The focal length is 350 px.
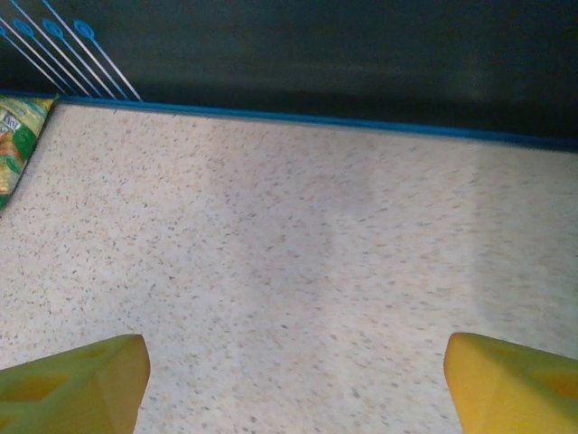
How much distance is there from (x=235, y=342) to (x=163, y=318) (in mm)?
68

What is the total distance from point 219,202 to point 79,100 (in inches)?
9.44

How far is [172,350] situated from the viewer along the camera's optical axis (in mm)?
289

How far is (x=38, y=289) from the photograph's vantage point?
333mm

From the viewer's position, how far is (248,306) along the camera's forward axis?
289 mm

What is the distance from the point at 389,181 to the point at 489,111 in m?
0.100

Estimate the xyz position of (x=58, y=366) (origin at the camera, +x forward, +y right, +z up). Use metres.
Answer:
(0.073, -0.048, -0.030)

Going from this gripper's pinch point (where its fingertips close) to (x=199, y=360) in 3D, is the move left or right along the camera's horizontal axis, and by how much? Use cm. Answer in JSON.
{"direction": "left", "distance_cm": 7.4}

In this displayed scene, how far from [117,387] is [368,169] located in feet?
0.878

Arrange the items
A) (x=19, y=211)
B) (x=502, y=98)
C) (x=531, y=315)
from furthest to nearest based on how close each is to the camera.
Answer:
(x=19, y=211)
(x=502, y=98)
(x=531, y=315)

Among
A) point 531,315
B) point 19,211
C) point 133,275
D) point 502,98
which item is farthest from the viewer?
point 19,211

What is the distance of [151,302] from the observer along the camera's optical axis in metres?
0.307

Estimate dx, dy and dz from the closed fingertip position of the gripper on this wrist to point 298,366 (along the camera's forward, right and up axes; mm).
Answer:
(173, 5, -75)

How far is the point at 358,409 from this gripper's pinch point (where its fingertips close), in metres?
0.190

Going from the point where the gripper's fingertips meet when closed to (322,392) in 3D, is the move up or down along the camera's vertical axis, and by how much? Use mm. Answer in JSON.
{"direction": "down", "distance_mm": 91}

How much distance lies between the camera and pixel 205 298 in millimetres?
298

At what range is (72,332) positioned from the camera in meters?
0.311

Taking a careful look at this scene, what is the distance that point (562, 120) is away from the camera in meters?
0.281

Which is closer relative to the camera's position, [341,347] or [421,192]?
[341,347]

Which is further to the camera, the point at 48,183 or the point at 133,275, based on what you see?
the point at 48,183

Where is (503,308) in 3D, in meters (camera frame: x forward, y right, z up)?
(0.253, 0.154, -0.063)

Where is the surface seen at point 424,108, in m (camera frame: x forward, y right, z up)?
(0.306, 0.117, 0.098)

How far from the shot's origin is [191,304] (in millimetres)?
299

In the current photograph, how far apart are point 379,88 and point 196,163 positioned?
0.184m

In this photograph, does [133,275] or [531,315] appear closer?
[531,315]

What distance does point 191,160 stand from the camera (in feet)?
1.149

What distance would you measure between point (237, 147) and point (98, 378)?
292 millimetres
